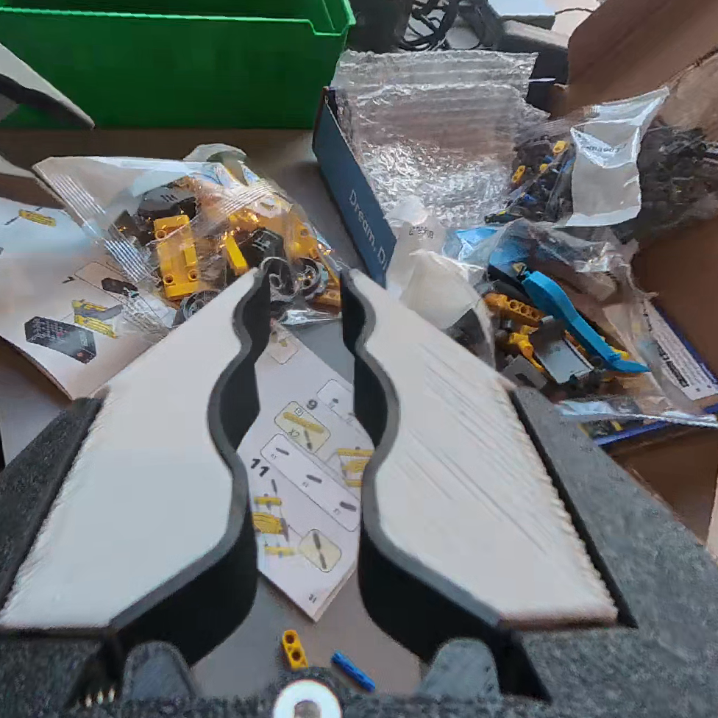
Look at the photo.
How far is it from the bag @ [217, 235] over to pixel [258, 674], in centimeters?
25.3 centimeters.
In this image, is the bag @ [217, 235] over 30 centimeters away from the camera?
Yes.
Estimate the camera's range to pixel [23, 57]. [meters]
0.397 meters.
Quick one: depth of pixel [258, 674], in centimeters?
29.1 centimeters.
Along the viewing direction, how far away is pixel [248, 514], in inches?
3.0 inches.
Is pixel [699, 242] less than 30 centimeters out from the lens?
No.
